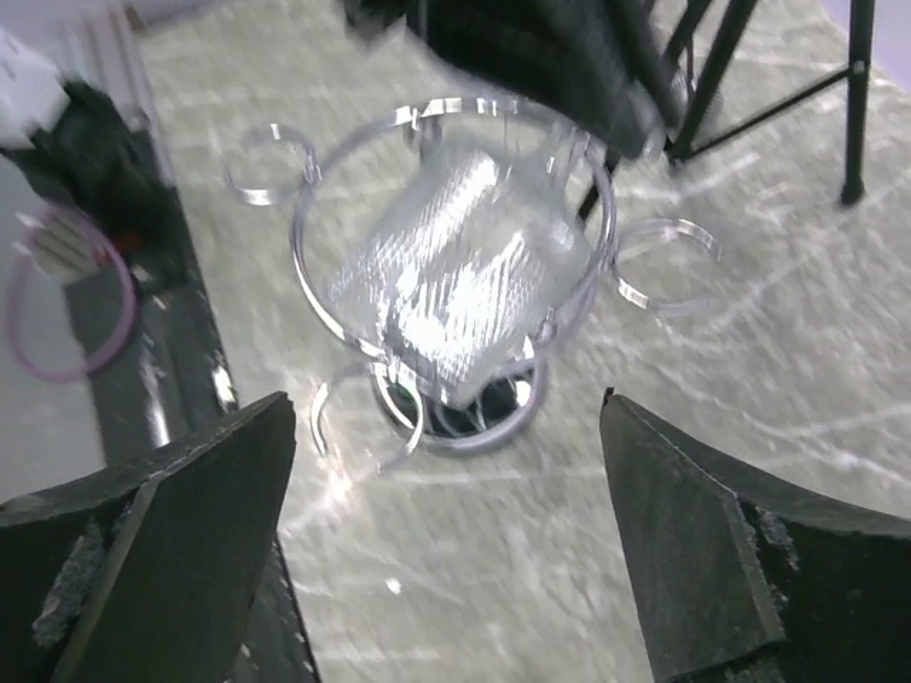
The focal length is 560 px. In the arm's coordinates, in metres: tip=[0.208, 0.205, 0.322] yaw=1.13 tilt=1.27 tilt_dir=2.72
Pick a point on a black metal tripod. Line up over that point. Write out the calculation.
Black metal tripod: pixel (681, 148)
Spot straight below the gripper: (489, 513)
Offset right in the picture ≈ 0.178 m
Offset up in the picture ≈ 0.310 m
Picture right, in the arm's axes = (cos(yaw), sin(yaw)) = (cos(1.13), sin(1.13)) = (0.427, 0.904)
Picture up, in the arm's axes = (-sin(yaw), cos(yaw)) = (-0.904, 0.427)
Move = offset right × picture right + offset up × picture up = 0.178 × (0.427, 0.904) + 0.310 × (-0.904, 0.427) = (-0.204, 0.293) m
Goal = tip + move = (0.208, 0.205) + (-0.204, 0.293) = (0.004, 0.498) m
Distance to move = √((-0.204)² + 0.293²) = 0.357 m
Lined up to begin with (within 0.02 m)? 0.357 ≥ 0.02, so no
